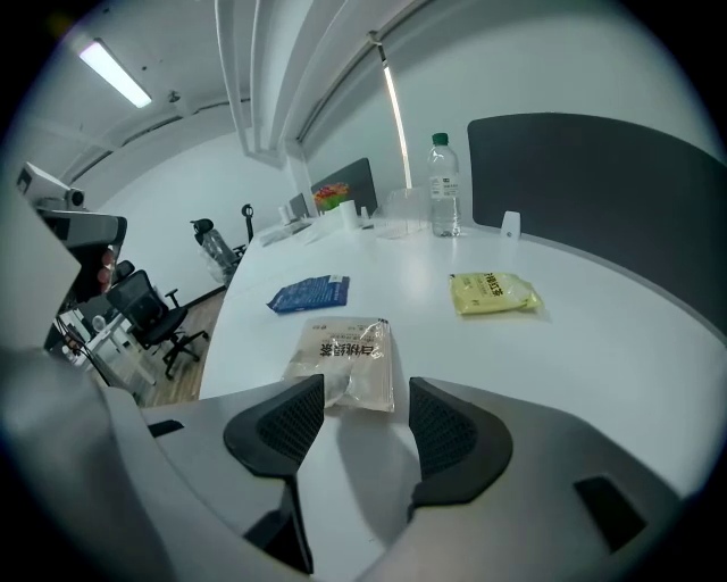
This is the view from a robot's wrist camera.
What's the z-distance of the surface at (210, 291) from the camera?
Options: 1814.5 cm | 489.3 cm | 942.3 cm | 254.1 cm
254.1 cm
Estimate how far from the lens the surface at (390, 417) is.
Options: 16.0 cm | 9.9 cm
9.9 cm
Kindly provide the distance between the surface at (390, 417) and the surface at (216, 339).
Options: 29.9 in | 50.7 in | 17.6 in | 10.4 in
10.4 in
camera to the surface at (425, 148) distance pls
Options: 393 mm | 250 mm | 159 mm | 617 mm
617 mm
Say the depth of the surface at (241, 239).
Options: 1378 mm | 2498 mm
2498 mm
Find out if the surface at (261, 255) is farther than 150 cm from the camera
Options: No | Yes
No
